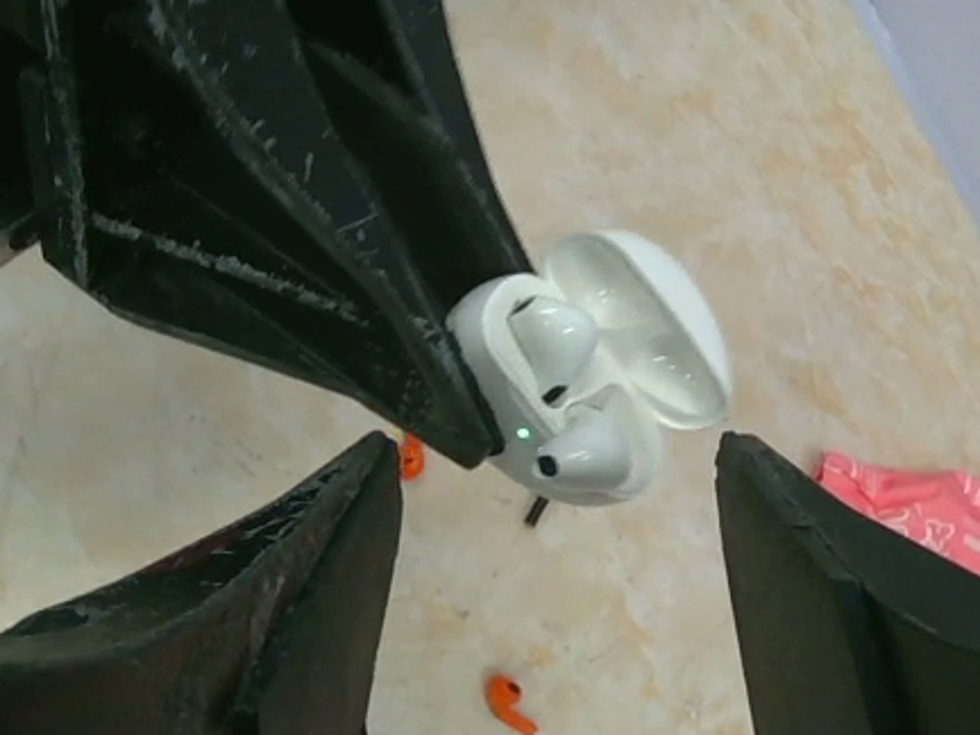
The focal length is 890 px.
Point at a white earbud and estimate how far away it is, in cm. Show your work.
Location: (554, 332)
Endpoints: (540, 296), (576, 379)
Apparent span = sqrt((576 - 540)**2 + (379 - 296)**2) = 90 px
True span ~ 1.6 cm
Distance from the camera = focal length * true span / apparent span = 890 * 1.6 / 90 = 15.8 cm
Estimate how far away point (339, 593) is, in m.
0.107
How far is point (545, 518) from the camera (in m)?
0.421
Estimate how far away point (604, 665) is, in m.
0.412
